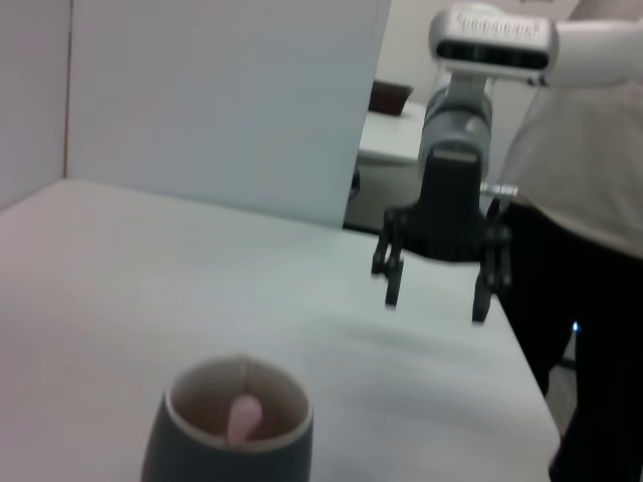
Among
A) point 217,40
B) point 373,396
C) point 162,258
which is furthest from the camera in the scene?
point 217,40

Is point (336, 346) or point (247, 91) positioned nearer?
point (336, 346)

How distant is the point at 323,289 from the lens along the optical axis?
0.666m

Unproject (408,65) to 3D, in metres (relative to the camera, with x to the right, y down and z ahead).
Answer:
(0.364, -0.694, 2.396)

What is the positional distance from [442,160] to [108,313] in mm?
319

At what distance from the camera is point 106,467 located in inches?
14.89

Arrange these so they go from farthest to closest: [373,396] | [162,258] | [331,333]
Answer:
[162,258], [331,333], [373,396]

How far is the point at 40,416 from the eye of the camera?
409 mm

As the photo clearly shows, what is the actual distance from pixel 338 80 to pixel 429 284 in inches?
11.31

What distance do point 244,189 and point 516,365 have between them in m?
0.438

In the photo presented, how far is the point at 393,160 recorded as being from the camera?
1.602 meters

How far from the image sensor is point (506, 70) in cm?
49.8

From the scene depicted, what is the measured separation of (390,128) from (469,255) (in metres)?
1.548

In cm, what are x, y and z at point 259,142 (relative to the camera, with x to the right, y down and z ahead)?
(-7.4, -13.7, 82.6)

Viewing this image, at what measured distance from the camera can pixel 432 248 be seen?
1.489ft

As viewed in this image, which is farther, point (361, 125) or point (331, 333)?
point (361, 125)

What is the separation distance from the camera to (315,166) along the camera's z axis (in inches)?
32.85

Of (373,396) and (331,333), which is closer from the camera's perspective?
(373,396)

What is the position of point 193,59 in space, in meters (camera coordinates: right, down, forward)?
(-0.156, -0.236, 0.790)

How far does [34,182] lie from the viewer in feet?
2.534

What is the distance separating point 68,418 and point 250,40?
1.737 feet

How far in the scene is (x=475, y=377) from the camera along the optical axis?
0.554m

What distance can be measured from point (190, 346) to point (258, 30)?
0.439 m
